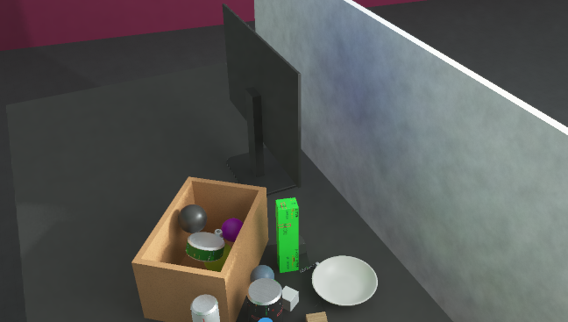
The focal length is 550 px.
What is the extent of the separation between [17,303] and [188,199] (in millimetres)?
1246

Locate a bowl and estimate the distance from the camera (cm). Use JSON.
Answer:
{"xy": [344, 281], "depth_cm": 131.1}

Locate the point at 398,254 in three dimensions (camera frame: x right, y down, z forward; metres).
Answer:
(0.349, 0.285, 1.676)

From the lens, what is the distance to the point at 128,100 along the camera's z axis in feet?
6.79

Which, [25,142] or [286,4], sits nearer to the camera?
[25,142]

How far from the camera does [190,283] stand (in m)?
1.14

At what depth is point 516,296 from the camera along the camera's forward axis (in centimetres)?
122.0

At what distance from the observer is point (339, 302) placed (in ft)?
4.12

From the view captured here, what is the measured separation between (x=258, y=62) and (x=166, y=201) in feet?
1.55

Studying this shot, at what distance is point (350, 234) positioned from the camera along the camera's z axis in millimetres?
1450

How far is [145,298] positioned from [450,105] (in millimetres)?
803

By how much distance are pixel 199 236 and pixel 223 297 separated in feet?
0.61

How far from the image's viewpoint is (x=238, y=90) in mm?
1686

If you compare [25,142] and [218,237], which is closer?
[218,237]

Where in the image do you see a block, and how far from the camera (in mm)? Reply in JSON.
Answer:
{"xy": [315, 320], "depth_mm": 1197}

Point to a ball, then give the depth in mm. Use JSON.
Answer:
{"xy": [231, 229], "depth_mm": 1305}

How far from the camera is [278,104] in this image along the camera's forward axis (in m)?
1.40

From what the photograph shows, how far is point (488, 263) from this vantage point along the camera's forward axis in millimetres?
1282

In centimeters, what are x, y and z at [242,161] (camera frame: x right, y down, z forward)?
(-12.8, 0.2, 171.4)

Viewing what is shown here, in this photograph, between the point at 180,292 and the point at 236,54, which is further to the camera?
the point at 236,54
